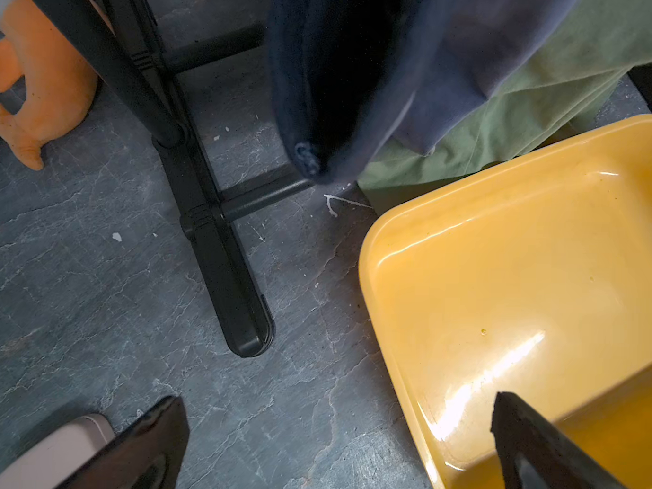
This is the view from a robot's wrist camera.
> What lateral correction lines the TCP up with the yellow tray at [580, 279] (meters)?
0.248m to the right.
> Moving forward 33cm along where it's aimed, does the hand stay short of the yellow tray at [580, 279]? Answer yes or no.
No.
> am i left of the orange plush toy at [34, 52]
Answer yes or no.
No.
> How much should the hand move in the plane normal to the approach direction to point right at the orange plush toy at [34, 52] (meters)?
0.264m to the left, 0.097m up.
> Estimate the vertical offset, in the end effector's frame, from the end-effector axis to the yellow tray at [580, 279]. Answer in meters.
0.096m down.
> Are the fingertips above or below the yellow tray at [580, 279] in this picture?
Below.
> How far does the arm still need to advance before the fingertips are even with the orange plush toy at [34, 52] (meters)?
0.252m.
